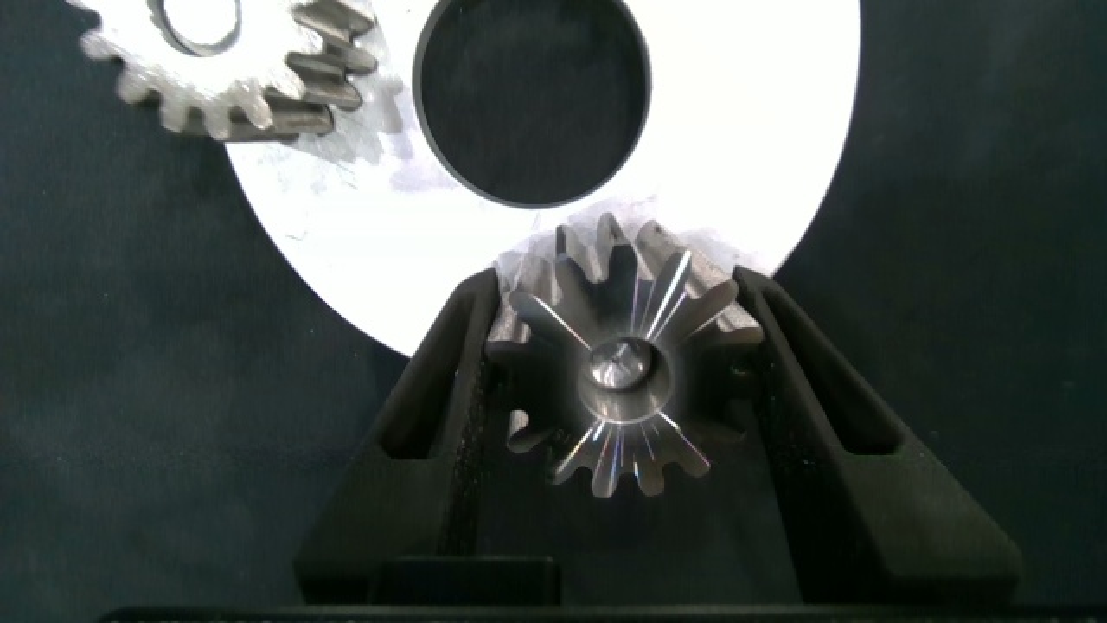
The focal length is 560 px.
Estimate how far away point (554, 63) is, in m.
0.120
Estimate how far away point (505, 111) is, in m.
0.123
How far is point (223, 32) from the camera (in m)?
0.091
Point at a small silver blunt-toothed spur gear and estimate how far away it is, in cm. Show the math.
Position in the image: (620, 314)
Opposite edges: (566, 479), (667, 232)
Size in the image = sqrt((667 - 566)^2 + (479 - 232)^2) = 267 px
Real size ≈ 4.8 cm
Depth = focal length * real size / size in the image = 560 * 4.8 / 267 = 10.1 cm
